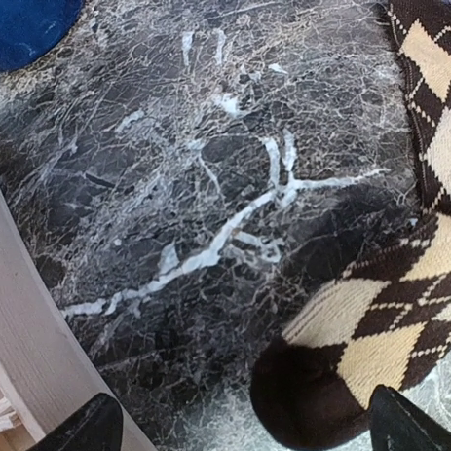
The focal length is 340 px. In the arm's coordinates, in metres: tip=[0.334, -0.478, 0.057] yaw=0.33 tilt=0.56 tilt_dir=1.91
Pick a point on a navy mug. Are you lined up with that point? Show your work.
Navy mug: pixel (3, 34)
Spot straight below the gripper: (244, 373)
Gap right in the picture ≈ -0.118 m
Gap up in the picture ≈ 0.158 m
Picture right, in the arm's axes = (cos(yaw), sin(yaw)) = (cos(0.33), sin(0.33)) = (0.946, 0.324)
Picture up, in the arm's axes = (-sin(yaw), cos(yaw)) = (-0.324, 0.946)
Move = gap right * picture right + gap up * picture up = -0.118 * (0.946, 0.324) + 0.158 * (-0.324, 0.946) = (-0.163, 0.111) m
Goal = tip + move = (0.334, -0.478) + (-0.163, 0.111) = (0.171, -0.367) m
Distance to move = sqrt((-0.163)^2 + 0.111^2) = 0.197 m
Lined up (within 0.02 m)? 0.197 >= 0.02, so no
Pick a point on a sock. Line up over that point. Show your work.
Sock: pixel (379, 325)
Spot straight below the gripper: (244, 373)
Gap right in the picture ≈ 0.050 m
Gap up in the picture ≈ 0.021 m
Picture right, in the arm's axes = (cos(yaw), sin(yaw)) = (cos(0.33), sin(0.33)) = (0.946, 0.324)
Picture up, in the arm's axes = (-sin(yaw), cos(yaw)) = (-0.324, 0.946)
Move = gap right * picture right + gap up * picture up = 0.050 * (0.946, 0.324) + 0.021 * (-0.324, 0.946) = (0.040, 0.036) m
Goal = tip + move = (0.334, -0.478) + (0.040, 0.036) = (0.374, -0.442) m
Distance to move = sqrt(0.040^2 + 0.036^2) = 0.054 m
Lined up to begin with (within 0.02 m)? 0.054 >= 0.02, so no
